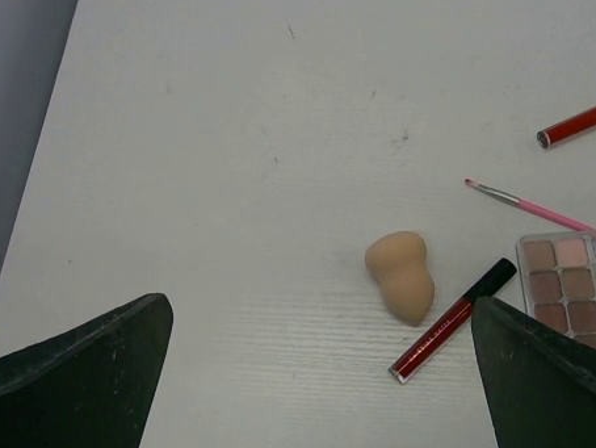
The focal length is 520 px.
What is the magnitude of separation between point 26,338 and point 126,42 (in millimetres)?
248

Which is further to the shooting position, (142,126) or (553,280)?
(142,126)

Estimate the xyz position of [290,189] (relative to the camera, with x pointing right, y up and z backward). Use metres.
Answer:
(-0.005, 0.024, -0.372)

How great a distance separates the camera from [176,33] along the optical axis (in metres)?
0.44

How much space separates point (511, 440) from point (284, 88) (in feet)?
1.10

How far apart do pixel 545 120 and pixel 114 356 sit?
33.9 centimetres

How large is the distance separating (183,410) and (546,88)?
0.34m

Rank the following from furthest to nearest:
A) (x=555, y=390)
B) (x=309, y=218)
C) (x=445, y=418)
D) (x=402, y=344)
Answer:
(x=309, y=218) > (x=402, y=344) > (x=445, y=418) > (x=555, y=390)

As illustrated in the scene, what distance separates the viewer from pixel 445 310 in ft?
1.05

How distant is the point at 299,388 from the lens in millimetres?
322

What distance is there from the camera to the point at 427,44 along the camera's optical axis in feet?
1.30

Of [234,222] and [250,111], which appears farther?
[250,111]

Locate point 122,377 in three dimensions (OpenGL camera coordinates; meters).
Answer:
(-0.040, -0.036, -0.121)

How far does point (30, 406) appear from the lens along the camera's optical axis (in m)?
0.09

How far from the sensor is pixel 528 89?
36.6cm

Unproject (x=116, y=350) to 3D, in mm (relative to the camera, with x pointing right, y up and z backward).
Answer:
(-41, -29, -118)

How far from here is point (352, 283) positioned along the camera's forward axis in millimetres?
339

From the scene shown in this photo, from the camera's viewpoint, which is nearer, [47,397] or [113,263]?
[47,397]

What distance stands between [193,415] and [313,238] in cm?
13.9

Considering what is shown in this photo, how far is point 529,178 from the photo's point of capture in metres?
0.34

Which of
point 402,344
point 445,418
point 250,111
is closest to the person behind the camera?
point 445,418

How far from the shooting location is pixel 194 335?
0.35 metres

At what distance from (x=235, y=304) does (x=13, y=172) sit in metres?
0.22
